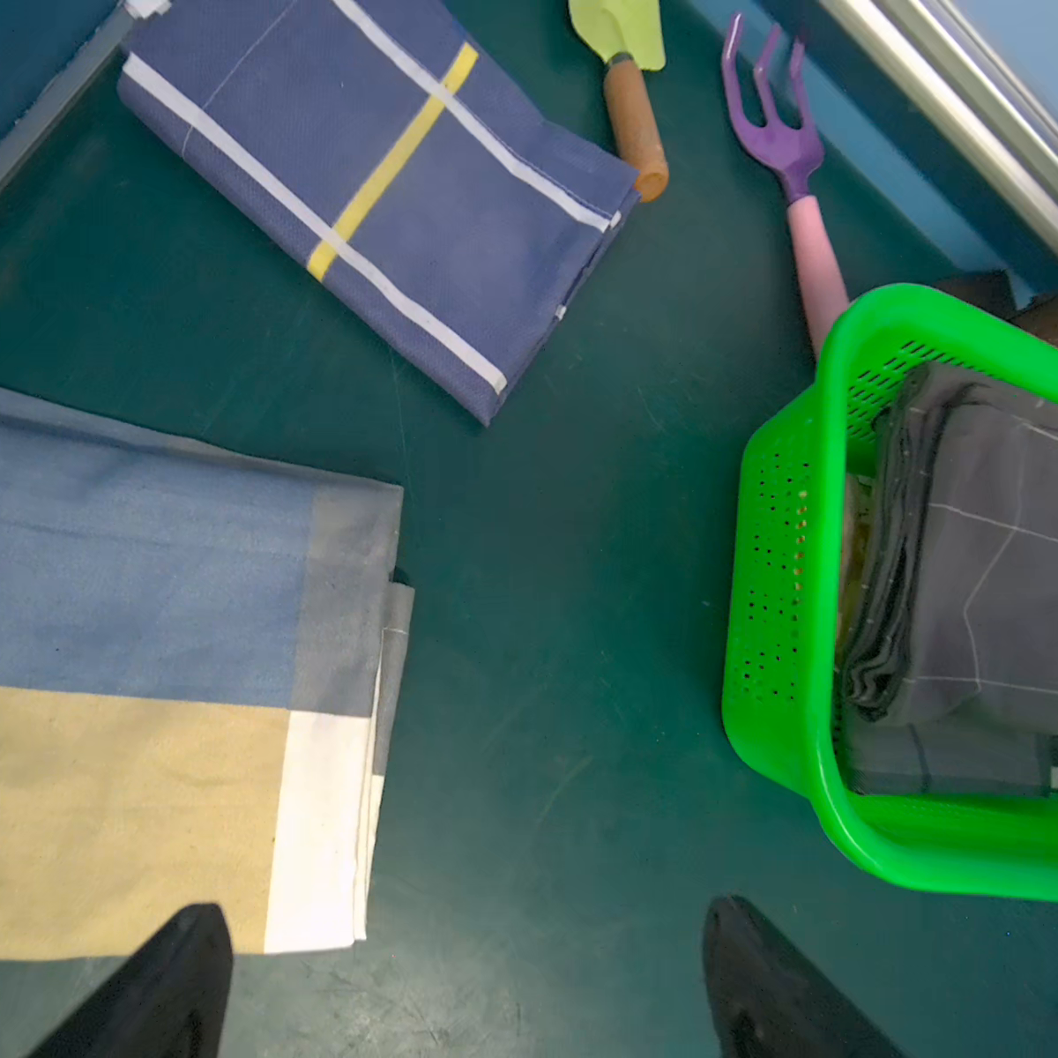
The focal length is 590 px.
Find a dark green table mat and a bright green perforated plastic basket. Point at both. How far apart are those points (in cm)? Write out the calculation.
Dark green table mat: pixel (549, 642), depth: about 30.8 cm
Bright green perforated plastic basket: pixel (1008, 880), depth: about 25.7 cm
Offset across the image: about 21.4 cm
Depth offset = 30.8 - 25.7 = 5.1 cm
Total distance = sqrt(offset across the image^2 + depth offset^2) = sqrt(21.4^2 + 5.1^2) = 22.0 cm
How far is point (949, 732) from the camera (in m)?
0.35
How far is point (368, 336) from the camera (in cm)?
29.4
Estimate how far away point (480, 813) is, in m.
0.29
